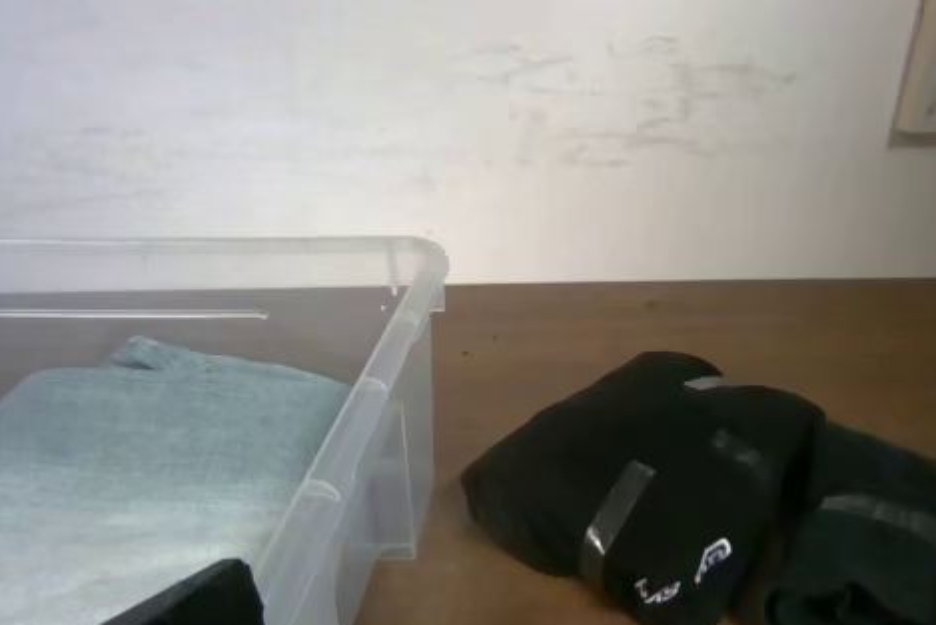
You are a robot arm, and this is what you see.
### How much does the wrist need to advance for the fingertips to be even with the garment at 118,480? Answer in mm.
161 mm

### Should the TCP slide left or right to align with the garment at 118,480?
left

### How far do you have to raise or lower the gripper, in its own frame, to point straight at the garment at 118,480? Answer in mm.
down: 95 mm

